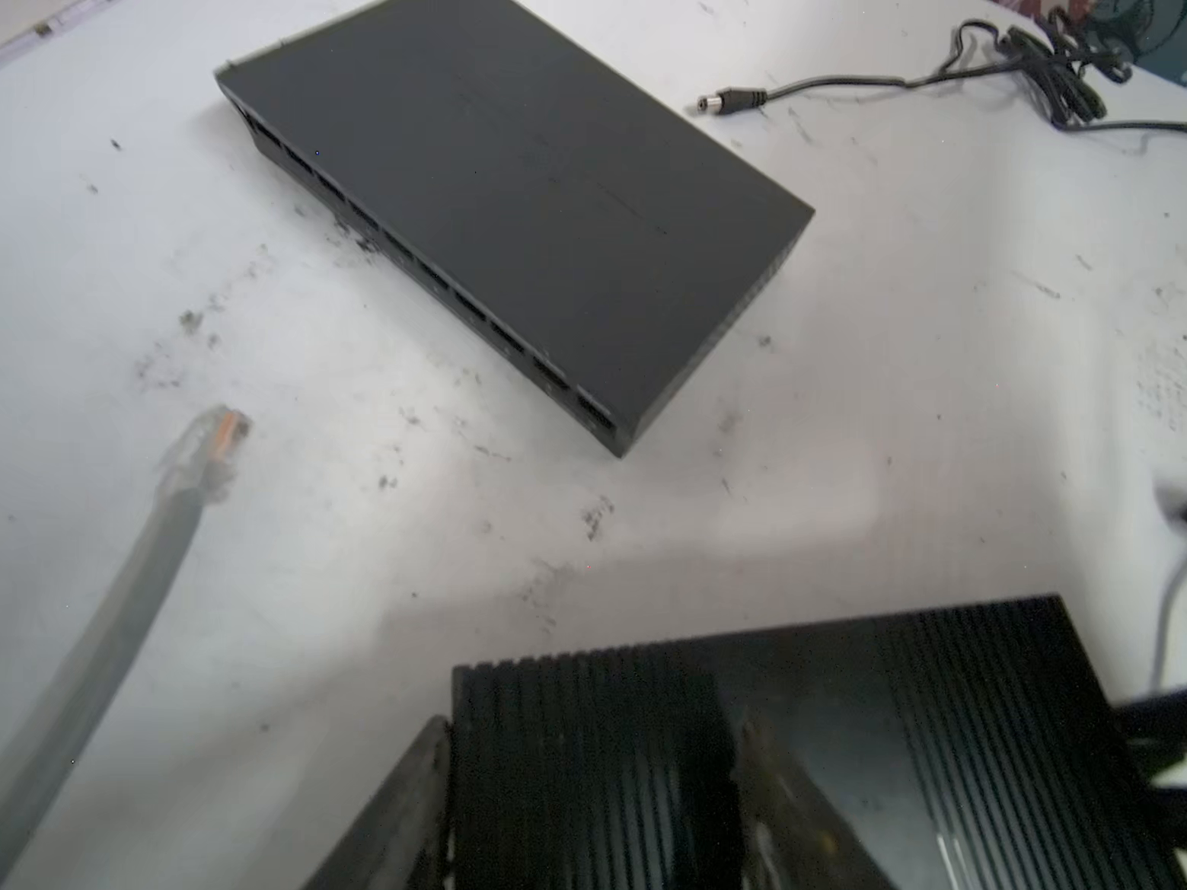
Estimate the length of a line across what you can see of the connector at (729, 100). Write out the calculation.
Actual span ≈ 3.2 cm
Edges: (697, 107), (767, 92)
Span in the image = √((767 − 697)² + (107 − 92)²) = 72 px
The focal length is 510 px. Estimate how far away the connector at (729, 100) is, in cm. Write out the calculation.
Distance from the camera = focal length × actual span / span in the image = 510 × 3.2 / 72 = 22.7 cm
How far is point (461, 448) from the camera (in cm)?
14.2
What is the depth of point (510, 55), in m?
0.174
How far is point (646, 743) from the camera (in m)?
0.092
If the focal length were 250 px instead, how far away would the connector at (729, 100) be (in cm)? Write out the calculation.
Distance from the camera = focal length × actual span / span in the image = 250 × 3.2 / 72 = 11.1 cm
